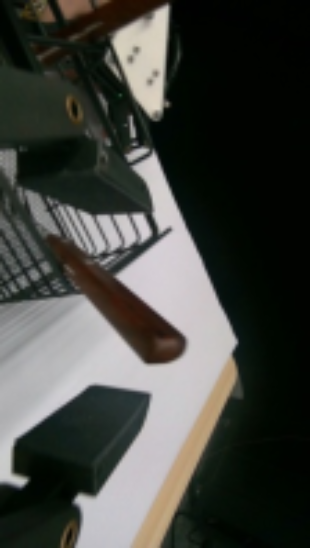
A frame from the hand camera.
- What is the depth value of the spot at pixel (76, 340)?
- about 27.6 cm
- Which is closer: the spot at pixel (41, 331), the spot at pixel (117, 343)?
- the spot at pixel (41, 331)
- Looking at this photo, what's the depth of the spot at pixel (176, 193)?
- about 102.6 cm
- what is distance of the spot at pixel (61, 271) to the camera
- about 13.3 cm
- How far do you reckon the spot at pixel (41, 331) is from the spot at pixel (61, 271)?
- about 14.3 cm
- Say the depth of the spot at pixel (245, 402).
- about 140.4 cm
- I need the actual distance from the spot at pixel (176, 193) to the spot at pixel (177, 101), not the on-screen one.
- about 28.9 cm
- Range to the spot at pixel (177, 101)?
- about 86.2 cm
